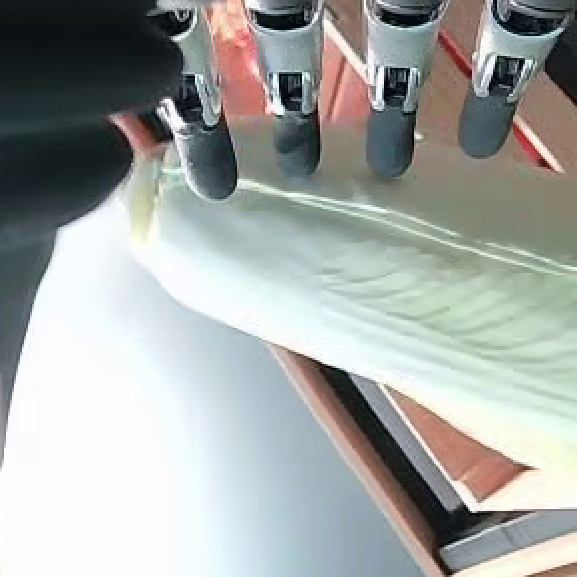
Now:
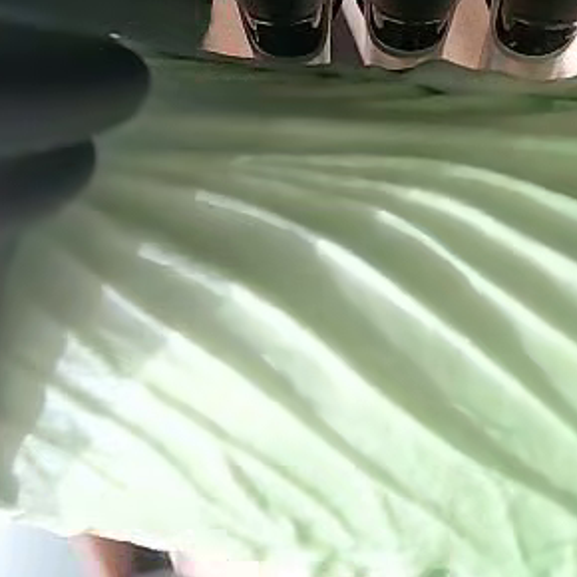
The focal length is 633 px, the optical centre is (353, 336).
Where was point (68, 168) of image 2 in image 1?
on the gripper
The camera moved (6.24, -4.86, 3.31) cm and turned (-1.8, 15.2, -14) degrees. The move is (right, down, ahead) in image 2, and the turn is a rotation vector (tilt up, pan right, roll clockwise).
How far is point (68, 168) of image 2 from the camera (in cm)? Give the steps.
Match in image 1: it moves with the camera, so can't triangulate
Estimated depth ≈ 6.4 cm
